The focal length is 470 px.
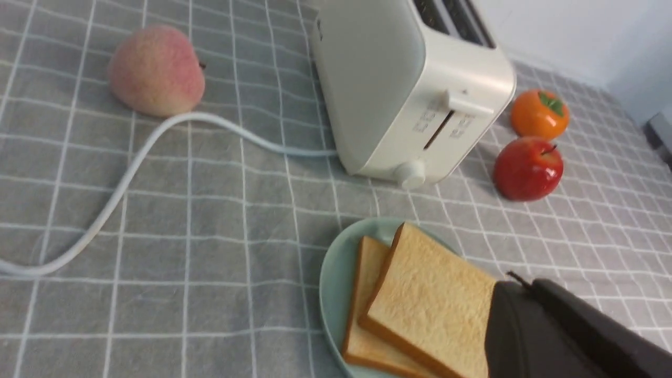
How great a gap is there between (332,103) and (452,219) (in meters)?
0.195

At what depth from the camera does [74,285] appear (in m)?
0.319

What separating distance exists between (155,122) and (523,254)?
44.2 cm

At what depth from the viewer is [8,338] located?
0.929 ft

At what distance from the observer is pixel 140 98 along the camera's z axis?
0.403 metres

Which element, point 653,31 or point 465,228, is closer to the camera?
point 465,228

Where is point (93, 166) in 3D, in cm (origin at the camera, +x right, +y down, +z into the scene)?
(-19.3, -2.3, 37.4)

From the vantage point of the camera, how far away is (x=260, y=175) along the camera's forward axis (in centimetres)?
45.4

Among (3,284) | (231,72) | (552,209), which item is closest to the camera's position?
(3,284)

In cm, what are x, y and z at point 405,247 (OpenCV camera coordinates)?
(5.7, 4.5, 41.3)

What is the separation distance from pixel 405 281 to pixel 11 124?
0.330 m

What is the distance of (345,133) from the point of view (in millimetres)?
476

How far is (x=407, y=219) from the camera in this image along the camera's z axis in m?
0.519

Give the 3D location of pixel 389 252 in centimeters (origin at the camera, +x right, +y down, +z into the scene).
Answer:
(4.4, 5.0, 41.4)

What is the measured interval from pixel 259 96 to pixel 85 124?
0.178 meters

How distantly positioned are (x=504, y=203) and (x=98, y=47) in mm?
496

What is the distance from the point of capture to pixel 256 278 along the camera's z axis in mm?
384

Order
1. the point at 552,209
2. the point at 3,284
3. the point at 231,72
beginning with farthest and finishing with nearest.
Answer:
1. the point at 552,209
2. the point at 231,72
3. the point at 3,284

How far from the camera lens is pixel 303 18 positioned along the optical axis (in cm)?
65.0

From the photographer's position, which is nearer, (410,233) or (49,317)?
(49,317)

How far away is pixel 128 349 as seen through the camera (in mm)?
313

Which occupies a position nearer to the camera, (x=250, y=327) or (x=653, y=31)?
(x=250, y=327)

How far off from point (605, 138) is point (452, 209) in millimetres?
526
